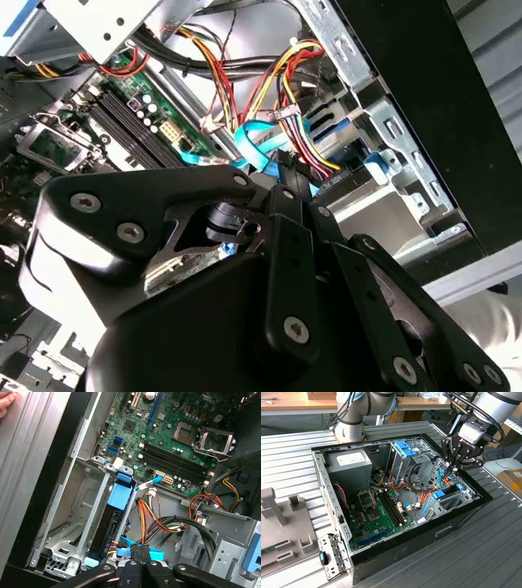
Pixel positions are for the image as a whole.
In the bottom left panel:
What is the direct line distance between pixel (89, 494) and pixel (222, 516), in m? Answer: Roughly 0.26 m.
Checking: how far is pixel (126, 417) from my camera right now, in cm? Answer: I'd estimate 33 cm.
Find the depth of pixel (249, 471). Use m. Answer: The depth is 0.34 m.
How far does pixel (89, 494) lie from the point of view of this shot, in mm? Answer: It's about 346 mm away.
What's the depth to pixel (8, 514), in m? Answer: Looks like 0.34 m.
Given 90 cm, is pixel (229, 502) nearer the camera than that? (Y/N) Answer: Y.
